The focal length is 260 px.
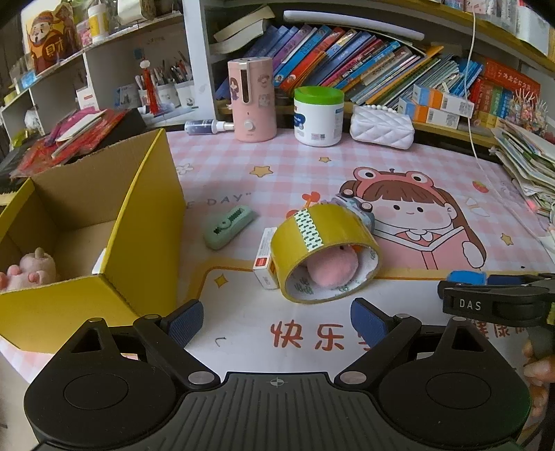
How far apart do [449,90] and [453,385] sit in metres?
0.67

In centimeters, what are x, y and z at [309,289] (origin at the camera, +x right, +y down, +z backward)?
(2.9, 4.6, -23.3)

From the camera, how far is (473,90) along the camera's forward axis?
0.42 meters

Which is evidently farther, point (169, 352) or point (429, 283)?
point (429, 283)

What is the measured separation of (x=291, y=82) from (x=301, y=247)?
49.7 cm

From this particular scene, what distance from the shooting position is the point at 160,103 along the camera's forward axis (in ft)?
2.16

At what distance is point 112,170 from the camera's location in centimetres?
27.6

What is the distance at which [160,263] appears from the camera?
0.21 meters

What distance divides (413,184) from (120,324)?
421 mm

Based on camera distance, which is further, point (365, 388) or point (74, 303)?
point (74, 303)

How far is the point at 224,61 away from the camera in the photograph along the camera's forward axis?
49.2cm

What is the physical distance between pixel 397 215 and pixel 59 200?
0.48m

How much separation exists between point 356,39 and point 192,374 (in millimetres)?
628

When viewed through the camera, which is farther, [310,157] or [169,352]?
[310,157]

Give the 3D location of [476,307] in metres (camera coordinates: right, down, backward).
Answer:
(0.152, 0.052, -0.150)

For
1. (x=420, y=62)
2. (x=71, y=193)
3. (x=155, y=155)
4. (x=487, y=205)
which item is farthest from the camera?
(x=420, y=62)

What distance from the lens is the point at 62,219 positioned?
0.981 ft

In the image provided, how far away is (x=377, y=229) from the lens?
300mm

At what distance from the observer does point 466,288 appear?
16.7 cm

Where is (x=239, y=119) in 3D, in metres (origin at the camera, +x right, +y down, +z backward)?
(-0.073, -0.227, -0.449)

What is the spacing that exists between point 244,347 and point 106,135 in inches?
22.38

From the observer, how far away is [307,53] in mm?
467

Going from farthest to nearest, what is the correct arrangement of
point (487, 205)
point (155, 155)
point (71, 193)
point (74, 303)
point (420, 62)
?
point (420, 62) → point (487, 205) → point (71, 193) → point (155, 155) → point (74, 303)
